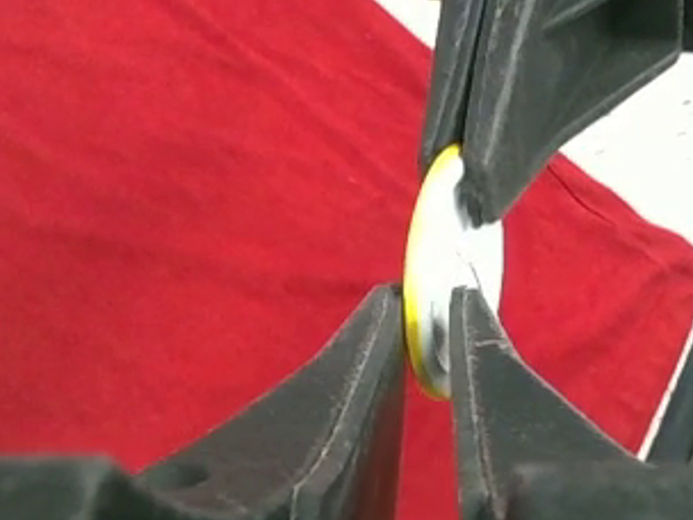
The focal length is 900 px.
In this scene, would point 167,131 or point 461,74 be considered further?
point 167,131

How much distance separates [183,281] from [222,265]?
0.022 meters

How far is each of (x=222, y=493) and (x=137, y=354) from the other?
1.197 feet

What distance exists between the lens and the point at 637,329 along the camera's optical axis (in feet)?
1.787

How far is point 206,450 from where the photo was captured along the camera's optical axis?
8.4cm

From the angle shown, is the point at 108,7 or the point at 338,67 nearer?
the point at 108,7

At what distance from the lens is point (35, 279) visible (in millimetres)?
425

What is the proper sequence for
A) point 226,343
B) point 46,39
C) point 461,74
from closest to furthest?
point 461,74 < point 226,343 < point 46,39

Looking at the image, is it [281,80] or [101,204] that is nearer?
[101,204]

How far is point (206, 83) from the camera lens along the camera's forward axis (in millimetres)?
516

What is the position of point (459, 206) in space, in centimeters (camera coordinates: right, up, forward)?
(1.9, 0.9, 15.2)

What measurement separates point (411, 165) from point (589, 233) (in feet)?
0.421

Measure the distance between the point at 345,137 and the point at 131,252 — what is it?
15.0cm

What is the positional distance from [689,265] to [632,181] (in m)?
0.074

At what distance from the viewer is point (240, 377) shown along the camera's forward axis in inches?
17.23

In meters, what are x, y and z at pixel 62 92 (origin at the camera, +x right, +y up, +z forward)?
(-0.146, 0.087, 0.478)

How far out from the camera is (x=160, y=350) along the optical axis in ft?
1.410

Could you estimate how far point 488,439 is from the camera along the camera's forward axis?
0.084 meters

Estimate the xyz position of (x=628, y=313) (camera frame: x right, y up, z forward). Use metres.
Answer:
(0.177, -0.034, 0.547)

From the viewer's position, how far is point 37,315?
1.369ft

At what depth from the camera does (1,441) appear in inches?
15.23

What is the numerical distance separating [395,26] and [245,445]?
0.547 m

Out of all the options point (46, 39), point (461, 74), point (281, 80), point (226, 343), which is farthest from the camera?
point (281, 80)
